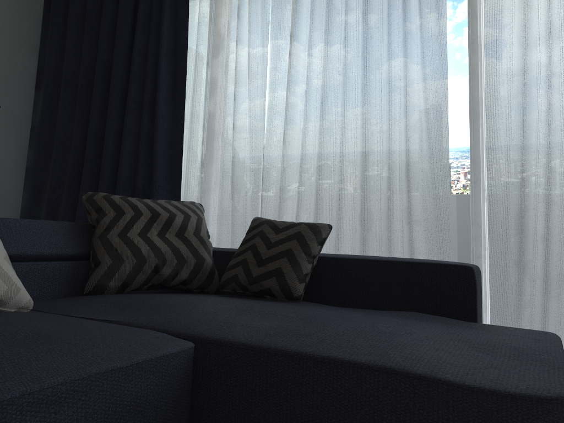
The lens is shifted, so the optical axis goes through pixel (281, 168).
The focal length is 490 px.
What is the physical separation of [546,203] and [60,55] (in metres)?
3.70

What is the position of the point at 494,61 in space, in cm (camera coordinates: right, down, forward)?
(106, -53, 243)

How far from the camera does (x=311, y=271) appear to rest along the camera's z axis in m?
1.98

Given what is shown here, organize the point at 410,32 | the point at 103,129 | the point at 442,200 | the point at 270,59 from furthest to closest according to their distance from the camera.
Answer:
the point at 103,129 > the point at 270,59 > the point at 410,32 > the point at 442,200

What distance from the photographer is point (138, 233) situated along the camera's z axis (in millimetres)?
2081

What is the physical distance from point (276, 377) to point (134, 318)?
0.53m

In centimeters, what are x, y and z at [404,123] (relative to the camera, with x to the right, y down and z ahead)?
(66, -24, 262)

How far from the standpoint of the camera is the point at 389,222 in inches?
102

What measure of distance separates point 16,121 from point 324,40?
2.64 metres

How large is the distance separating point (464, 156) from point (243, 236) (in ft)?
4.52

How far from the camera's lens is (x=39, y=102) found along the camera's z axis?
402 centimetres

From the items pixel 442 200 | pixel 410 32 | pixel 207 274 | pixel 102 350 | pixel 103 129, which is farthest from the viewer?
pixel 103 129

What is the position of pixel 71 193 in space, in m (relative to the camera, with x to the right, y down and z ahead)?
(-1.60, 0.19, 3.68)

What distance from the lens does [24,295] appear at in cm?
148

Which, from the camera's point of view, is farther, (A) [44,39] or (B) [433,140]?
(A) [44,39]

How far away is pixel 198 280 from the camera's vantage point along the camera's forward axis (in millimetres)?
2140

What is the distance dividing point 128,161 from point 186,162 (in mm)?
458

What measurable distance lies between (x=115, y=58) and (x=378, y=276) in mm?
2652

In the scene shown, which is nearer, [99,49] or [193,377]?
[193,377]

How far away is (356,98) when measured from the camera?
9.36ft

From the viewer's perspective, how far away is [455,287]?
180cm

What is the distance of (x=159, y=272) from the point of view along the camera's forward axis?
2.04 m

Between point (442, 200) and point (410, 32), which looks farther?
point (410, 32)
